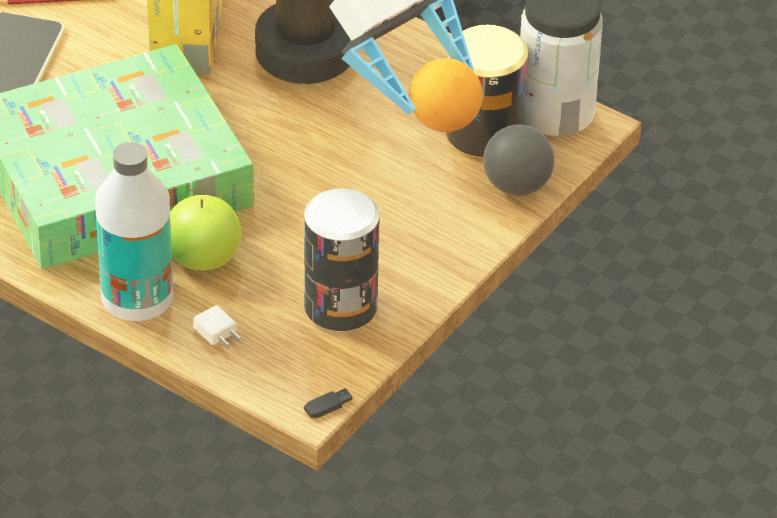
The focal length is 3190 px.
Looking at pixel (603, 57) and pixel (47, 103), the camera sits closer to pixel (47, 103).
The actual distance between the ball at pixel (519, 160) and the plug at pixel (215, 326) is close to 0.33 metres.
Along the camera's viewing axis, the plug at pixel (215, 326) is 2.84 metres out.
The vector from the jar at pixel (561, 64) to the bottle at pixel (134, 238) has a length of 0.46 metres.
